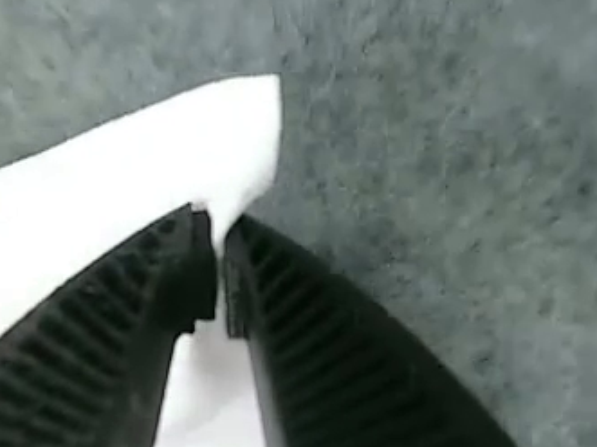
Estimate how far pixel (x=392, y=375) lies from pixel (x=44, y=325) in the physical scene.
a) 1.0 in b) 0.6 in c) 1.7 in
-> c) 1.7 in
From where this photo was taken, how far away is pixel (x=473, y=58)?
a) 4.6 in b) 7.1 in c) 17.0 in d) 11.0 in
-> b) 7.1 in
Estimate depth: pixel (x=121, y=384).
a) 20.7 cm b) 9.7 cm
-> b) 9.7 cm
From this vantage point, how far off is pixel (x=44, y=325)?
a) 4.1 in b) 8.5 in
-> a) 4.1 in
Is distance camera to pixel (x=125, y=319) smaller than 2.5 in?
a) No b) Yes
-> a) No
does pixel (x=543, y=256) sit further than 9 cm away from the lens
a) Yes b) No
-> a) Yes
